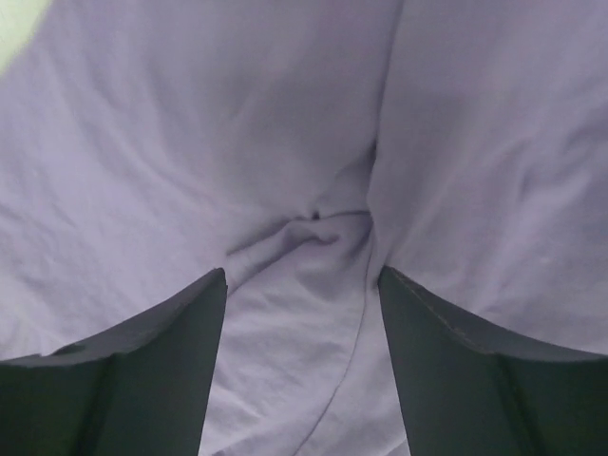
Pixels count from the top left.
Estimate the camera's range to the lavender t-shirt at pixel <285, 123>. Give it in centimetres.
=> From the viewpoint of this photo, the lavender t-shirt at pixel <285, 123> is 16.0 cm away.
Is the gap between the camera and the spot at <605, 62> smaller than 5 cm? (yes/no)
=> No.
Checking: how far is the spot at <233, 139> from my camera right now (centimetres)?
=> The depth of the spot at <233, 139> is 16.9 cm.
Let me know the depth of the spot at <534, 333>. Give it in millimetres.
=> Seen from the camera, the spot at <534, 333> lies at a depth of 173 mm.
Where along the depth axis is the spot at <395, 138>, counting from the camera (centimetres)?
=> The camera is separated from the spot at <395, 138> by 15.2 cm.
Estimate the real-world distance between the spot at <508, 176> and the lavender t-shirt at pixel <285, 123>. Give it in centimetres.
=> Taking depth into account, the spot at <508, 176> and the lavender t-shirt at pixel <285, 123> are 9.5 cm apart.
